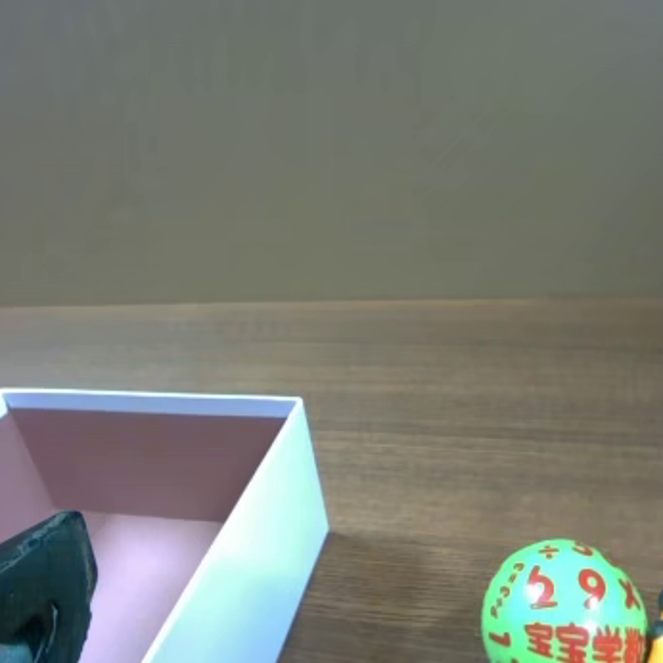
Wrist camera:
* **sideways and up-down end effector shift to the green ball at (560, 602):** right 56 millimetres, down 120 millimetres
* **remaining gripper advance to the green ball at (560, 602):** 93 millimetres
